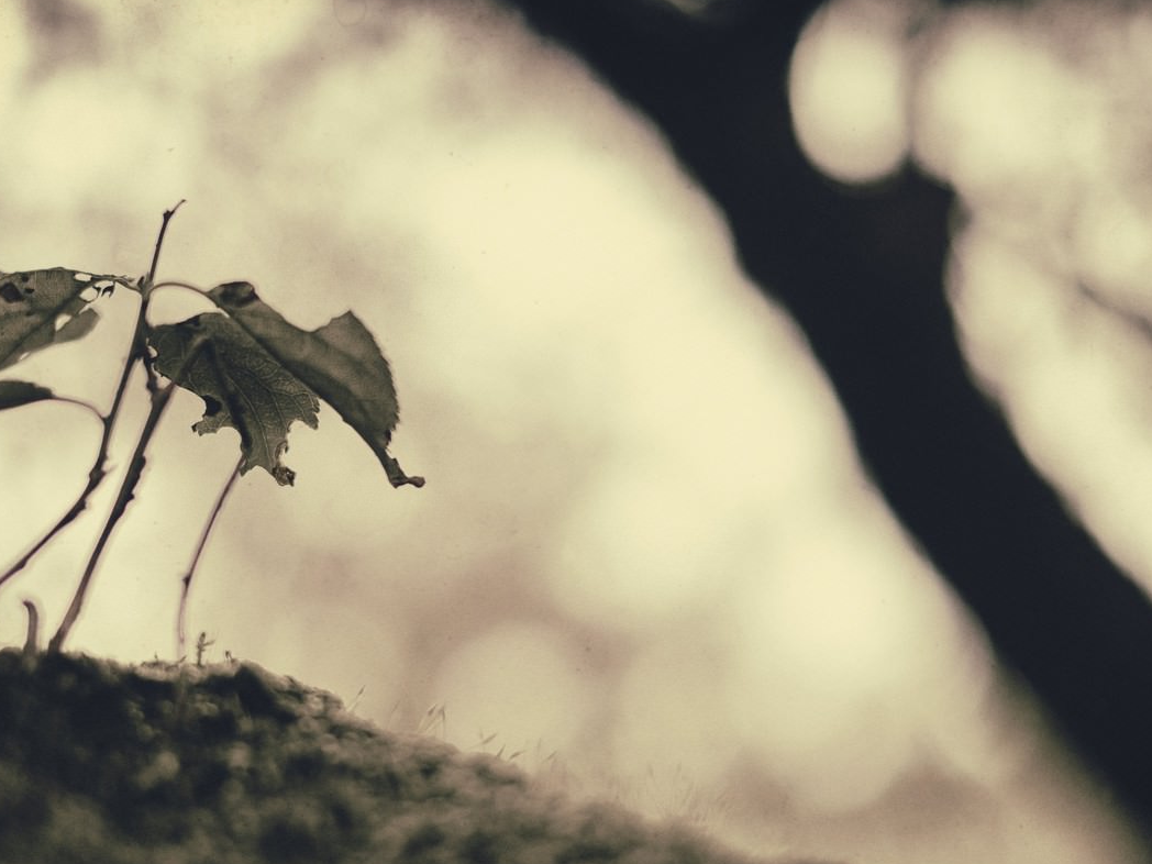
the plant stem at pixel <142, 439> long side	8.0 cm
the plant stem at pixel <142, 439> depth estimate	21.1 cm
